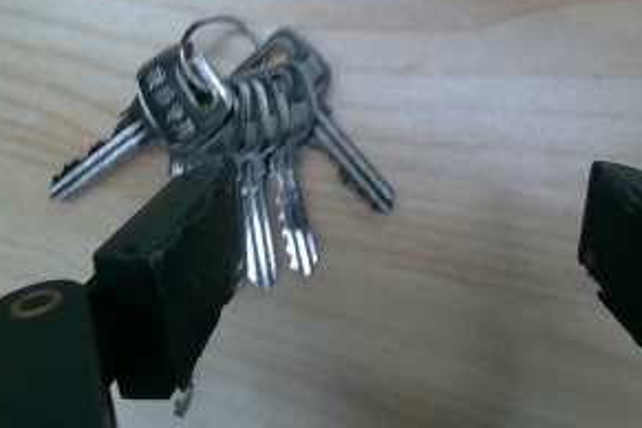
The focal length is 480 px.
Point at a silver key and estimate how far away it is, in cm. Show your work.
Pixel: (175, 113)
Edge pixels: (52, 194), (212, 73)
Apparent size = √((212 - 52)² + (194 - 73)²) = 201 px
Physical size ≈ 4.8 cm
Depth = focal length × physical size / apparent size = 480 × 4.8 / 201 = 11.5 cm
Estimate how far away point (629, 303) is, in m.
0.08
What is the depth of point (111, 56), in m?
0.12
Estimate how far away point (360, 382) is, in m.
0.12
